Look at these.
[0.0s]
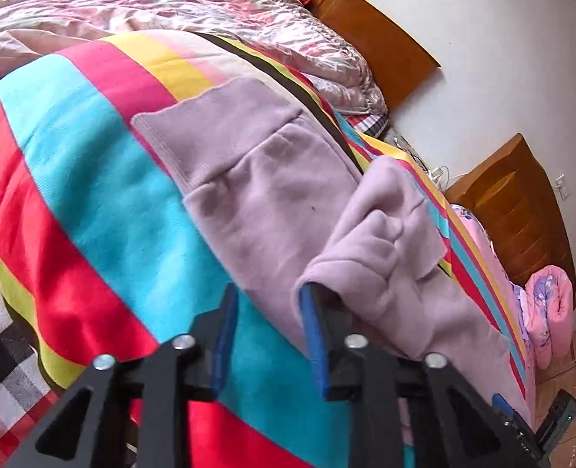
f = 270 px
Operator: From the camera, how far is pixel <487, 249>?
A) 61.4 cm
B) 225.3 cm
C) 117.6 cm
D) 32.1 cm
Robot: C
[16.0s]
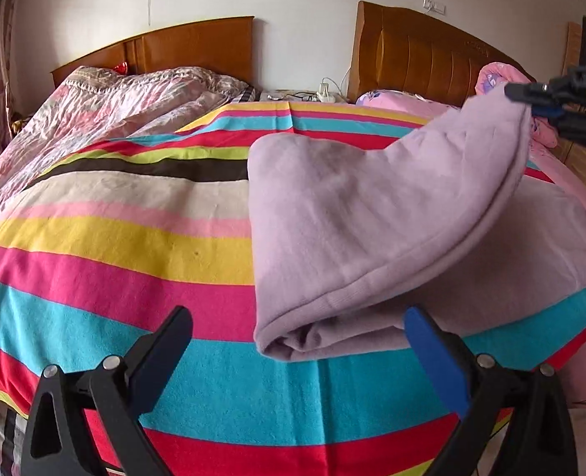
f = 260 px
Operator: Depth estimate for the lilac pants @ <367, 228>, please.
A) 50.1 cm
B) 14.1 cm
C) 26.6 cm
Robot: B
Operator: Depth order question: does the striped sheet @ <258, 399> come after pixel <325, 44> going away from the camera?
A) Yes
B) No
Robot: B
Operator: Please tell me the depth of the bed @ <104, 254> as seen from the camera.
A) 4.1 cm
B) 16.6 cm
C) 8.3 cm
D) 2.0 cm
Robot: B
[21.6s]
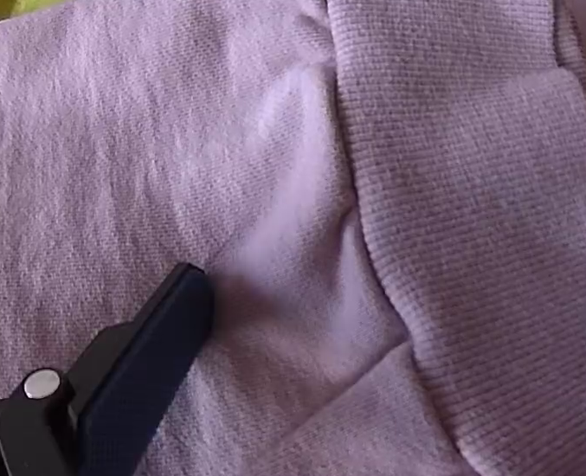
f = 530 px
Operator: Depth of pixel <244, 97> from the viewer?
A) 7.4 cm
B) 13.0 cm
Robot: B
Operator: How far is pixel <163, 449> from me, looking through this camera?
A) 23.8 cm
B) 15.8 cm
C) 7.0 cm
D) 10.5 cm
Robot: D
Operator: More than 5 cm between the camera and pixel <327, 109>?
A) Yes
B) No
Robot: A
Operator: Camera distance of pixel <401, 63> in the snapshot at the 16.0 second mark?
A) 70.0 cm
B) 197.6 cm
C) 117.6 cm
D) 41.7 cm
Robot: C
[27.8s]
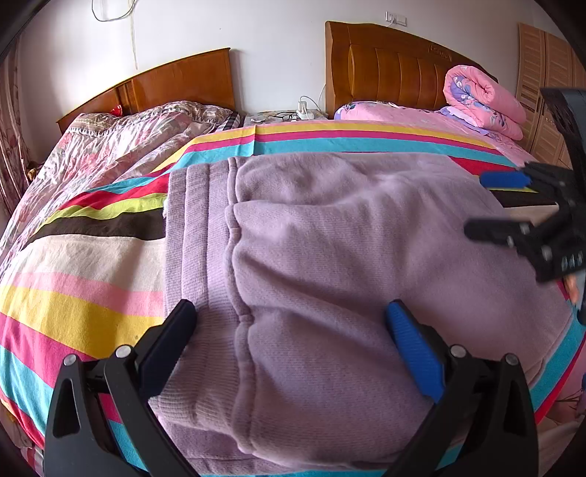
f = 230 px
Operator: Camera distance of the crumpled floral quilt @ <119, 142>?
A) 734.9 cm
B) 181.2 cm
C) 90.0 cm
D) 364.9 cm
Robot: C
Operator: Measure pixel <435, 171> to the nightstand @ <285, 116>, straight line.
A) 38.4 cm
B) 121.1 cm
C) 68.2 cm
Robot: B
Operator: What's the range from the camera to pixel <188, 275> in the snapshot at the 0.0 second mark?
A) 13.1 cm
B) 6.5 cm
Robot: A
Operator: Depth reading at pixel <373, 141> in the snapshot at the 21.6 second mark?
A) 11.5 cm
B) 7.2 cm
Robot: A
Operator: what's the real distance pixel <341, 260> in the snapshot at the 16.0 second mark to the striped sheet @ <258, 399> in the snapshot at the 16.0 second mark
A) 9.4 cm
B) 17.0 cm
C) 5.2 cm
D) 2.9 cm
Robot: A
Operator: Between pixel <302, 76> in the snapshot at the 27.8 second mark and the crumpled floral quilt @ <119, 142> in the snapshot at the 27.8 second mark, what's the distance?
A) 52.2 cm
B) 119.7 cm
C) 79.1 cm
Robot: B
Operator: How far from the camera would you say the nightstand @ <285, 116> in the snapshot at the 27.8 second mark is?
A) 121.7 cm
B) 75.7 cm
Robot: A
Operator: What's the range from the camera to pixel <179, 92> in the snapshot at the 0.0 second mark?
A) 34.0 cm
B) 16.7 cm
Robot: B
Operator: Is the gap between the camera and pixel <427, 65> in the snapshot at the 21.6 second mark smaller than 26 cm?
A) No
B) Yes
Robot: B
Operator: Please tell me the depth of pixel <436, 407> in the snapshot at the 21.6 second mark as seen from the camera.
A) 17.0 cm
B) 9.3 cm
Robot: B
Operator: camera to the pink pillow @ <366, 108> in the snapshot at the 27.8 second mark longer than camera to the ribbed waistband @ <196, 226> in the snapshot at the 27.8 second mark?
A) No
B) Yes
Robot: B
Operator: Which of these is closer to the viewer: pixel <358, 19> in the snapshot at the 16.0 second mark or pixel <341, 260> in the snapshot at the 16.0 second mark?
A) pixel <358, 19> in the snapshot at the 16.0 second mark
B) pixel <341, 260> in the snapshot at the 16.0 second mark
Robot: B
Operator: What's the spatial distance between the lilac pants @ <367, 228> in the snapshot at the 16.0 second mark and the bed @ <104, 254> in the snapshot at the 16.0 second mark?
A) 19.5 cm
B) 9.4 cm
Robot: A
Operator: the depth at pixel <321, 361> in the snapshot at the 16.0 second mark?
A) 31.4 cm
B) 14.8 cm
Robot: B
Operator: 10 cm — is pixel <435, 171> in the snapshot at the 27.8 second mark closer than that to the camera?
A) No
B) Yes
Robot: A
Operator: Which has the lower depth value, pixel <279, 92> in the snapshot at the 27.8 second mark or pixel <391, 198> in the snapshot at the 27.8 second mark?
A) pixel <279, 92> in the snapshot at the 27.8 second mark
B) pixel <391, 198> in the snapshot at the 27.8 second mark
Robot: B
